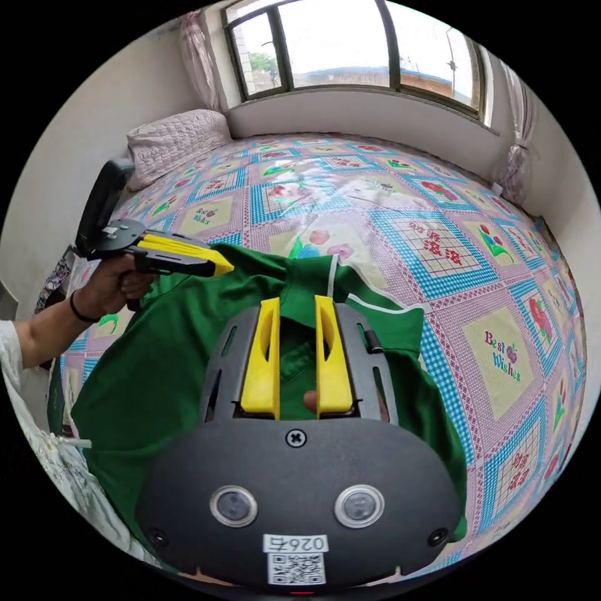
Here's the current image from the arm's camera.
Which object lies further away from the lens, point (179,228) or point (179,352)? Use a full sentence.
Of point (179,228) and point (179,352), the one with the larger depth is point (179,228).
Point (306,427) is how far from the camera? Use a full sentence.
The estimated depth of point (306,427) from the camera is 47 mm.
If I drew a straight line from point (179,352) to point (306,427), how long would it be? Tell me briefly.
The Euclidean distance from point (179,352) to point (306,427) measures 284 mm.
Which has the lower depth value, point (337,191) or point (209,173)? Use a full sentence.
Of point (337,191) and point (209,173), nearest the camera position is point (337,191).
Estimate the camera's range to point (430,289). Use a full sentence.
The distance between the camera and point (430,289) comes out to 263 mm.
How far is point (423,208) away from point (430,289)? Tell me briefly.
Going straight from point (423,208) to point (430,289) covers 303 mm.
